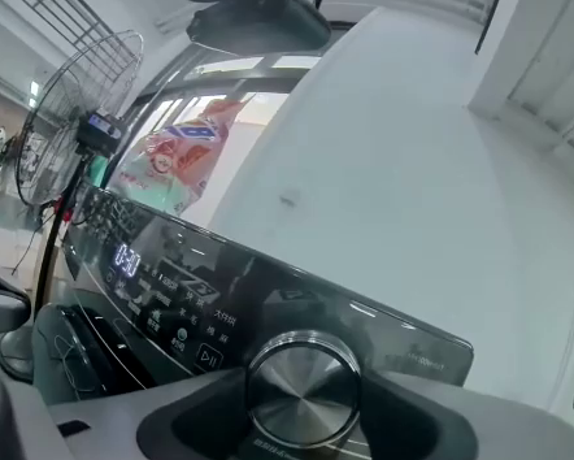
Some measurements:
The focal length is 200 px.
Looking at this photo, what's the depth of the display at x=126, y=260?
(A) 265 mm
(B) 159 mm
B
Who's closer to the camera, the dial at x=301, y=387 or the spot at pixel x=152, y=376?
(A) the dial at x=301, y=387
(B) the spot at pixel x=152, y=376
A
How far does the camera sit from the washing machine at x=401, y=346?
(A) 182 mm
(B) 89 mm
B
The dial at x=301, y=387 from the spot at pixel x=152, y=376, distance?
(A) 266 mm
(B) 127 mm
B
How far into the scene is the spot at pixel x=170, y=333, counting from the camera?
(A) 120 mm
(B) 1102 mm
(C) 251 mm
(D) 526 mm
A
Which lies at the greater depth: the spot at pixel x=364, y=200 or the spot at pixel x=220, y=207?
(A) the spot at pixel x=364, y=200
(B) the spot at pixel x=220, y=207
B
